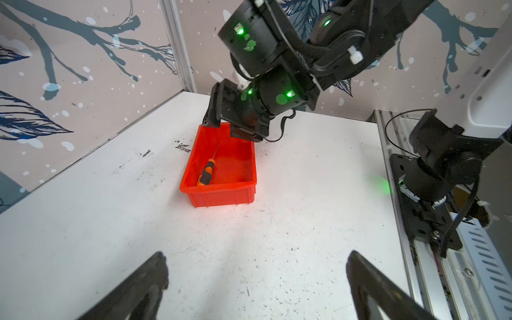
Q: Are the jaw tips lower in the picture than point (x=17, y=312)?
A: no
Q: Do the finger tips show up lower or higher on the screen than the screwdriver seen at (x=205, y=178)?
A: lower
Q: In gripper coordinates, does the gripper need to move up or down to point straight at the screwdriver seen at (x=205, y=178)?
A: down
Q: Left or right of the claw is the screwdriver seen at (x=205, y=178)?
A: left
